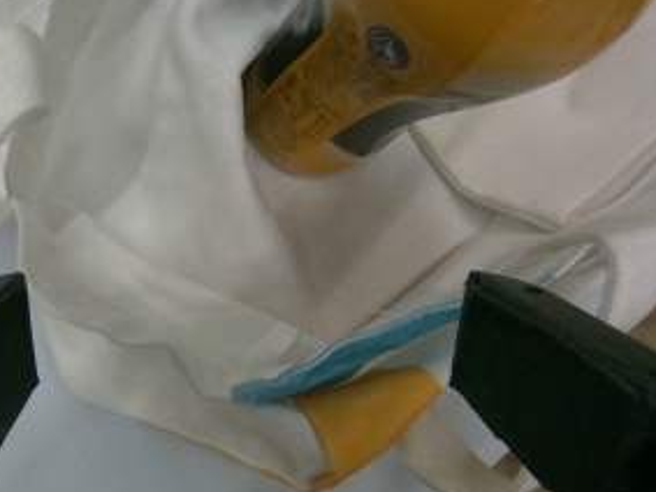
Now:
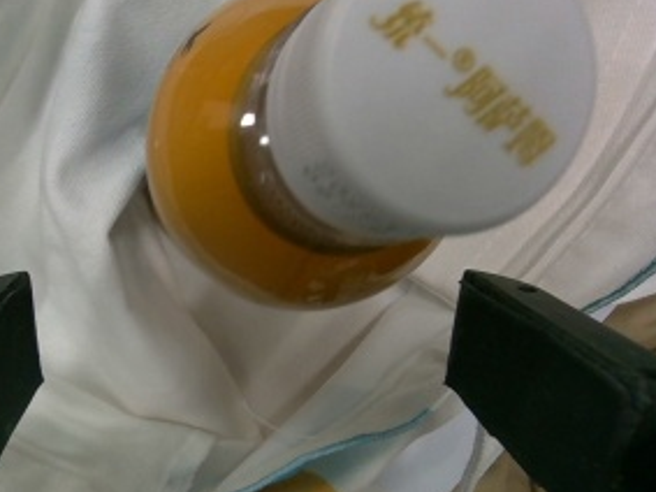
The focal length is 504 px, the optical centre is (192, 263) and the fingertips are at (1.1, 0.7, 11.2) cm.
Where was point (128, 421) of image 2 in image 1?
[216, 299]
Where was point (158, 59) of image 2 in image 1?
out of view
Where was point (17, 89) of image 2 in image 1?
out of view
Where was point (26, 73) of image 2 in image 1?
out of view
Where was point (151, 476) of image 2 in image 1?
[239, 353]
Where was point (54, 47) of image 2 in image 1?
out of view
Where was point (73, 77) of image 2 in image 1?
out of view
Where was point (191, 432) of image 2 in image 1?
[275, 322]
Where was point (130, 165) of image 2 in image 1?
[260, 26]
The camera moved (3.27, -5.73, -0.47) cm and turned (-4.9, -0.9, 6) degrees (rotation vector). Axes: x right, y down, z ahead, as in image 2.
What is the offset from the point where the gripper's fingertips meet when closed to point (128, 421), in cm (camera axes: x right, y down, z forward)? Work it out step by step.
Match in image 1: (216, 299)
Lens distortion: small
Corrected for the turn = (216, 299) rotated by (4.9, 0.9, -6) degrees = (225, 253)
Disparity in y = 253 - 421 = -168 px
Pixels from centre = 253 - 263 = -10 px
Depth = (focal length * move down - pixels from centre * move ahead) / disparity = (504 * (-5.73) - (-10) * (-0.47)) / (-168) = (-2887.92 - 4.7) / (-168) = -2892.62 / (-168) = 17.2 cm
Right of the camera = (x - centre x) * depth / focal length = (128 - 192) * 17.2 / 504 = -2.2 cm
Down from the camera = (y - centre y) * depth / focal length = (421 - 263) * 17.2 / 504 = 5.4 cm
Offset = (right, down, depth) - fingertips = (-2.2, 5.4, 17.2) - (1.1, 0.7, 11.2) = (-3.3, 4.7, 6.0) cm
Is that point where the fingertips would close? no
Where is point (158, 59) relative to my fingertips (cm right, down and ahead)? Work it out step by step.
Match in image 1: out of view, so can't triangulate
Estimated depth: about 15.4 cm
Right of the camera = (x - centre x) * depth / focal length = (158 - 192) * 15.4 / 504 = -1.0 cm
Down from the camera = (y - centre y) * depth / focal length = (59 - 263) * 15.4 / 504 = -6.2 cm
Offset = (right, down, depth) - fingertips = (-1.0, -6.2, 15.4) - (1.1, 0.7, 11.2) = (-2.1, -6.9, 4.2) cm
Is that point where the fingertips would close? no
